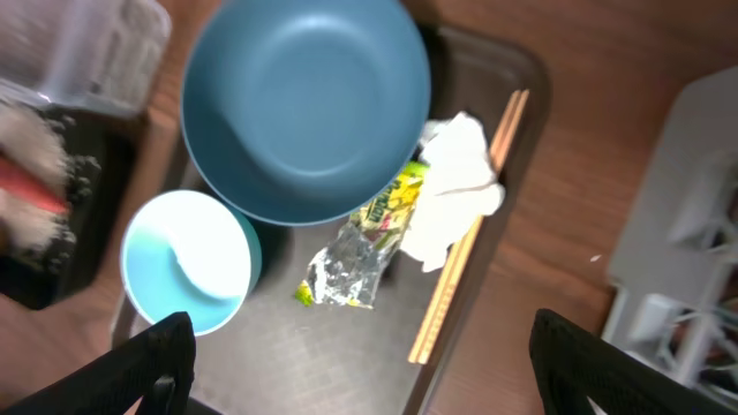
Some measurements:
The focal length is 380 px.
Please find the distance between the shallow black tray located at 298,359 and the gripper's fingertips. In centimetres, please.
27.4 cm
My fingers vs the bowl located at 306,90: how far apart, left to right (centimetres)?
Left: 5.5 cm
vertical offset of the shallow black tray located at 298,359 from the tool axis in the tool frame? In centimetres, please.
Down: 19.7 cm
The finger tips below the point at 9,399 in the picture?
No
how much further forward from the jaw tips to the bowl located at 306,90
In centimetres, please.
27.4 cm
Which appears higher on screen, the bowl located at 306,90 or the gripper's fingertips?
The bowl located at 306,90
